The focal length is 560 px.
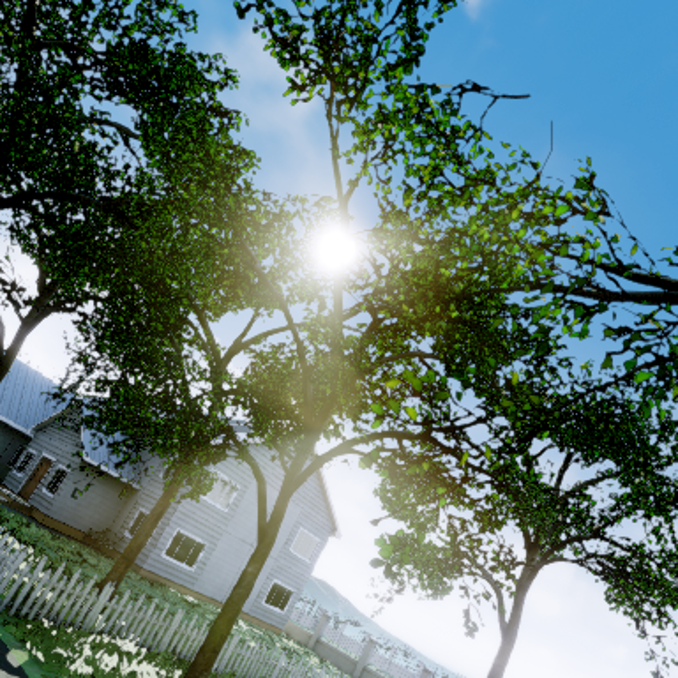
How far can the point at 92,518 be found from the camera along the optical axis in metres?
24.4

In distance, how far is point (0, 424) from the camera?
2903 centimetres

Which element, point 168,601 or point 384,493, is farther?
point 168,601

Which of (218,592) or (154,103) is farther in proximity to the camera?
(218,592)

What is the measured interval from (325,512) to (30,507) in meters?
14.6

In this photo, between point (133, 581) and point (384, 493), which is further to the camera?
point (133, 581)

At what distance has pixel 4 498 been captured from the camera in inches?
932

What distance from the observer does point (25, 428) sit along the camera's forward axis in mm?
29888

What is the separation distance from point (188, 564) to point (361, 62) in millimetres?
22078

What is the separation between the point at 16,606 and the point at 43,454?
19061 mm

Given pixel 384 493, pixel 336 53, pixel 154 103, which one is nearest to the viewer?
pixel 336 53

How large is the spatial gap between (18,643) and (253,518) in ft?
61.1

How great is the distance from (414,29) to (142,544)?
13.2 meters

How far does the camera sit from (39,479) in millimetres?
25302

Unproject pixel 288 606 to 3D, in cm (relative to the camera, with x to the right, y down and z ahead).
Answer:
(-273, 1451, 2837)

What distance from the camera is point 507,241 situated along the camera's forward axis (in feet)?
25.7

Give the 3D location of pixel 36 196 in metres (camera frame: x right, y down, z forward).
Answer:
(-7.46, -3.32, 14.38)

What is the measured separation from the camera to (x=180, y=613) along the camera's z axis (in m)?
11.9

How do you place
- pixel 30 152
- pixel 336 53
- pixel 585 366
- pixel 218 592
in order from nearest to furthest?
pixel 585 366
pixel 336 53
pixel 30 152
pixel 218 592

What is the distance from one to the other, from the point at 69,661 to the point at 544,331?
8.81 metres

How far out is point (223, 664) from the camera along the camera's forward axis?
1276 centimetres

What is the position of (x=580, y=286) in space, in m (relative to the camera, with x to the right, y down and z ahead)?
(2.22, -0.42, 5.46)

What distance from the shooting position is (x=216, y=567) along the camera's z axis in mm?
24883
